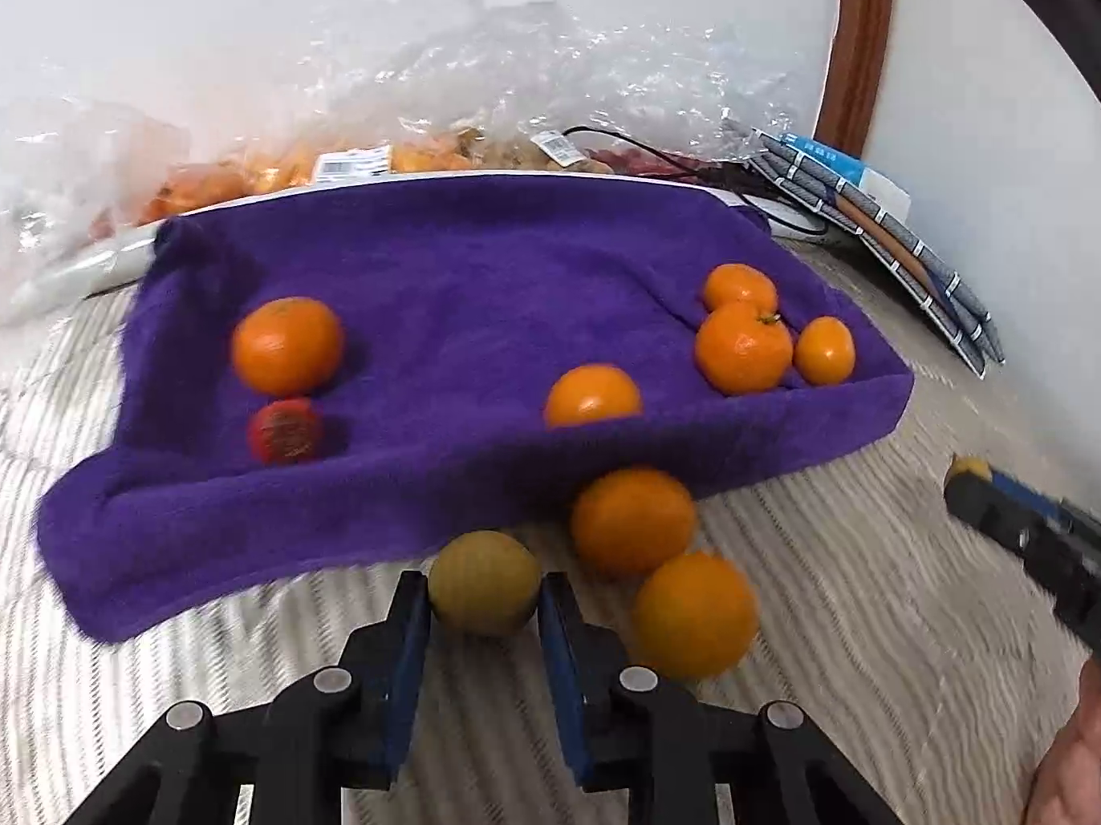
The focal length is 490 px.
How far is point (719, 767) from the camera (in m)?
0.064
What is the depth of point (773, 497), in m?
0.165
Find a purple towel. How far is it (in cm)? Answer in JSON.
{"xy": [491, 290], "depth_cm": 22.9}
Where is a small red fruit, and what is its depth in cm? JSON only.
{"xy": [284, 430], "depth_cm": 14.1}
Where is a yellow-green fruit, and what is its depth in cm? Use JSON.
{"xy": [485, 583], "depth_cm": 10.9}
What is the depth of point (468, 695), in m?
0.118
